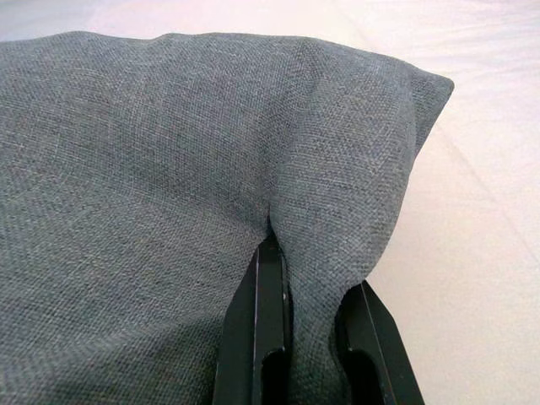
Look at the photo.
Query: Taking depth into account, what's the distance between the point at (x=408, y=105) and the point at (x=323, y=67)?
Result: 2.6 cm
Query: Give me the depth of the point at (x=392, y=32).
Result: 29.1 cm
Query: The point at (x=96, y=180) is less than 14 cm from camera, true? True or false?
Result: True
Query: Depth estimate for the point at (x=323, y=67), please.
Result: 9.7 cm
